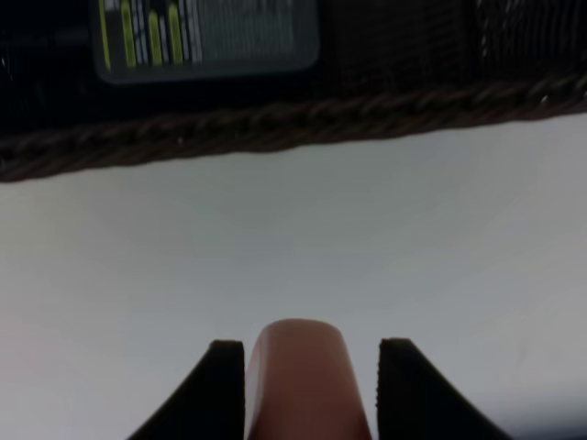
### Depth reading at the surface at 458,366? Give it in cm.
32.1 cm

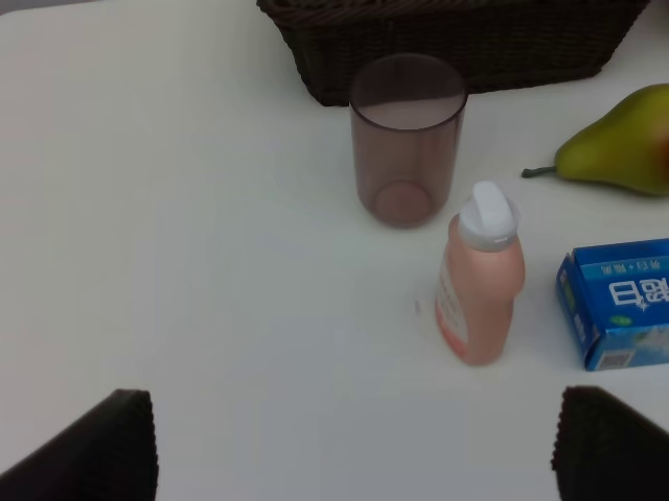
### Depth reading at the surface at 564,73? Give it in cm.
41.3 cm

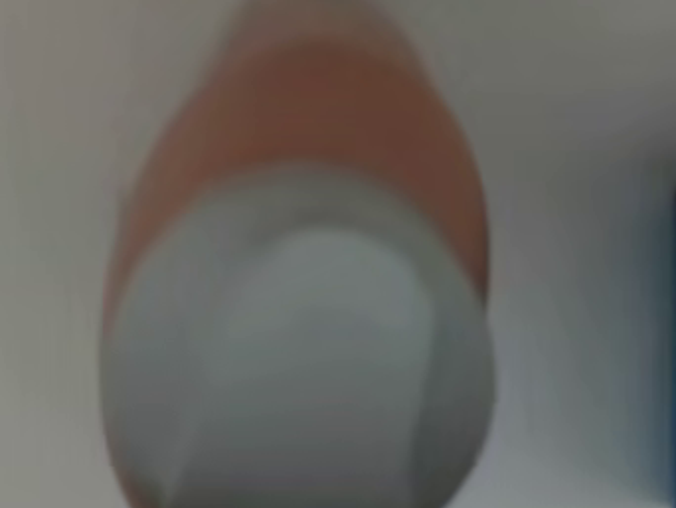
### Depth reading at the surface at 56,129? Give it in cm.
19.5 cm

